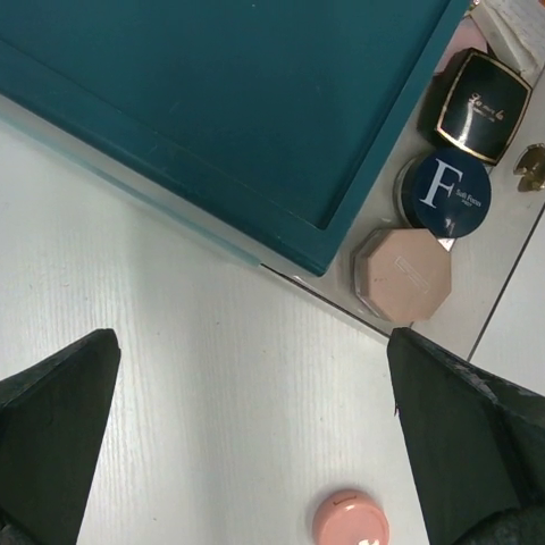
Is the beige octagonal compact at 403,273 over 160 mm wide? Return JSON. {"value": false}
The beige octagonal compact at 403,273 is fixed in place; which horizontal direction should the gold latch be shifted to reach it? Return JSON. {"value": "left"}
To get to the black square compact at 483,105, does the beige octagonal compact at 403,273 need to travel up or down in the frame? Return JSON. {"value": "up"}
Looking through the camera, how would the black square compact at 483,105 have to move, left/right, up/down and forward/back, to end up at the gold latch at 538,162? Measure in millimeters. Use signs: + is left and down and forward. Return JSON. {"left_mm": -33, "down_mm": 43, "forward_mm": -11}
